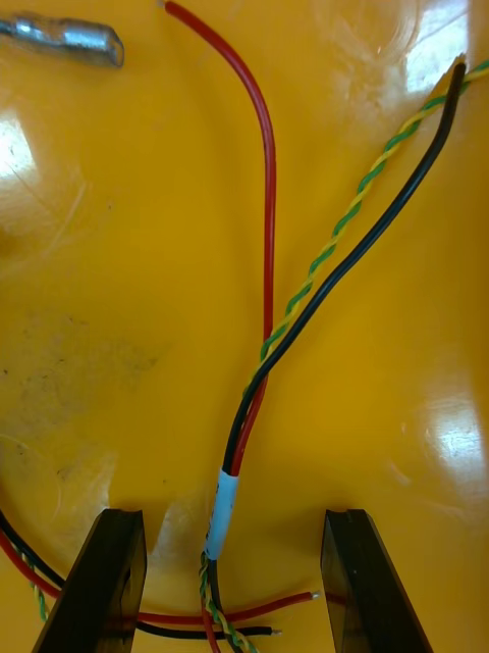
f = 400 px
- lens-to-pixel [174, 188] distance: 7.9 centimeters
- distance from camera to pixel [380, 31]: 7.1 centimeters
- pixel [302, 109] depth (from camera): 7.5 centimeters
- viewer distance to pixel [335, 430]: 9.5 centimeters
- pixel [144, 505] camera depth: 10.2 centimeters
